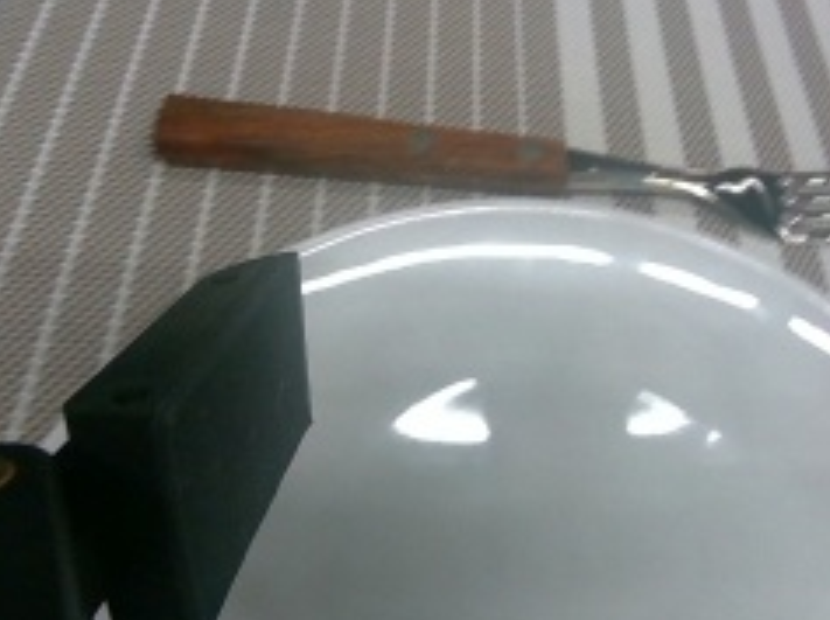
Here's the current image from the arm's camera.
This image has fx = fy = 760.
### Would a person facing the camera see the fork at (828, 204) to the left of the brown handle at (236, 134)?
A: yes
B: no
A

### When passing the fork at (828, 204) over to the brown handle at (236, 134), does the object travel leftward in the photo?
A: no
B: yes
B

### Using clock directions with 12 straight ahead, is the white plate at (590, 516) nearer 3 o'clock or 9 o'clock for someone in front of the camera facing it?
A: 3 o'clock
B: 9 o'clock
B

